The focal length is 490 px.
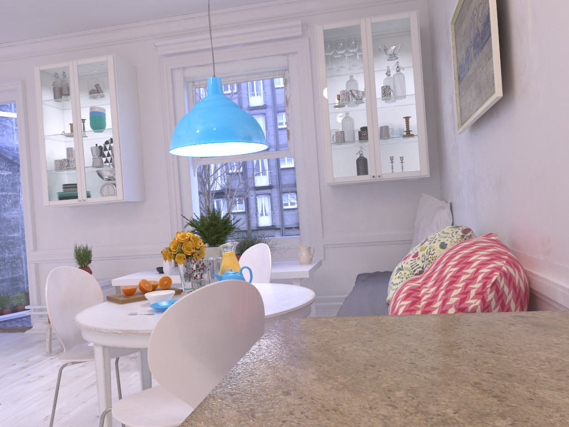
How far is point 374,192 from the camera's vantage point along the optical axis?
171 inches

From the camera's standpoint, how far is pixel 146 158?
4.75 metres

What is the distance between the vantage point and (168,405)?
5.29 feet

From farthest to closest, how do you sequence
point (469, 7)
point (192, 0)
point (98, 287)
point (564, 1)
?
point (192, 0) → point (98, 287) → point (469, 7) → point (564, 1)

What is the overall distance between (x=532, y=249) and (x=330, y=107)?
8.36 feet

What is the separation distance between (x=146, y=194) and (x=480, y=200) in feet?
10.6

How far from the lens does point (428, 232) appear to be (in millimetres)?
3812

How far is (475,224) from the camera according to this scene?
2746mm

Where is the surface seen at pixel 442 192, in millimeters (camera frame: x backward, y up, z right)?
(-4137, 180, 1327)

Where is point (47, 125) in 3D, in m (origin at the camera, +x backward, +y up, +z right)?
(-4.52, 0.80, -2.17)

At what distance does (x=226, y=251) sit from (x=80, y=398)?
1.37 meters

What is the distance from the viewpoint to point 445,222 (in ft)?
12.1

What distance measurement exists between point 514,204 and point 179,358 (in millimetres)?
1356

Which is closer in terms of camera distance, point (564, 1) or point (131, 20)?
point (564, 1)

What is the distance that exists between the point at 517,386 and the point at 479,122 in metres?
2.16

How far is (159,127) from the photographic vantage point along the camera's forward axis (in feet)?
15.5

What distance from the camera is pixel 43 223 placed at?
4.99 metres

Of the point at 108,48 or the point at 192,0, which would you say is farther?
the point at 108,48

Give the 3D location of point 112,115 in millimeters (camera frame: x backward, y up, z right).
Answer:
(-4387, 868, -1531)

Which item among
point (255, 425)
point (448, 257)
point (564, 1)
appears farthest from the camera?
point (448, 257)

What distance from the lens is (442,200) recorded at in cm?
394

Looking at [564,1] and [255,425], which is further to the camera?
[564,1]

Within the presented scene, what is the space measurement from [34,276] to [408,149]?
3.86 m
